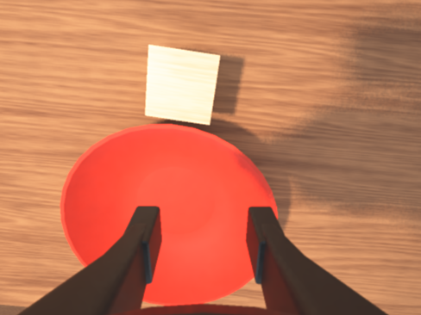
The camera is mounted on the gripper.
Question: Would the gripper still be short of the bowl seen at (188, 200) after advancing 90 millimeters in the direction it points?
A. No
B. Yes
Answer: B

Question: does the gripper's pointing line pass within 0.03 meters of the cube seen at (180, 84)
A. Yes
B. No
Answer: B

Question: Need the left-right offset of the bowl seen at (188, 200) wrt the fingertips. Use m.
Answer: 0.016 meters to the left

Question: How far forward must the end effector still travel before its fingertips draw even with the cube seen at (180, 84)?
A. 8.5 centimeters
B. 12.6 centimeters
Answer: A

